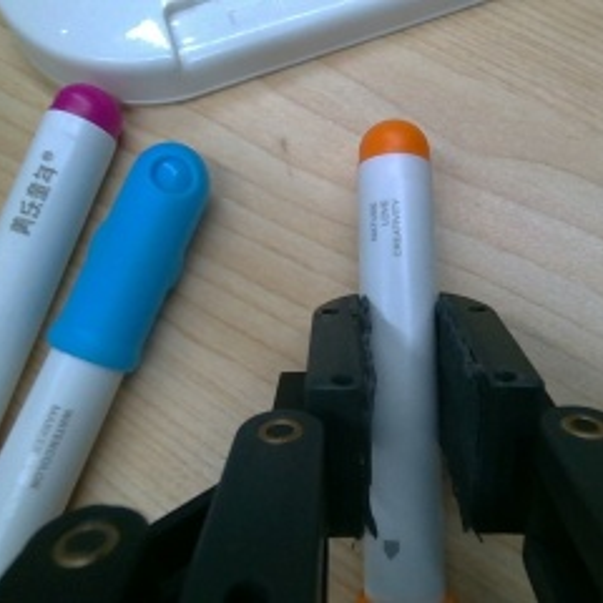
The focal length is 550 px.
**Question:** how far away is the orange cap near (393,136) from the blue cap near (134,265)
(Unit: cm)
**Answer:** about 5.6 cm

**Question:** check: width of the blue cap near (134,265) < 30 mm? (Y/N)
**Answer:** Y

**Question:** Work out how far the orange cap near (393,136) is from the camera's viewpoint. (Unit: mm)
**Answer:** about 93 mm

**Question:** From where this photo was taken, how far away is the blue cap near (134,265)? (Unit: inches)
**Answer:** about 4.2 in

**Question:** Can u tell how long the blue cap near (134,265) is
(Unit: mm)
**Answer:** about 47 mm

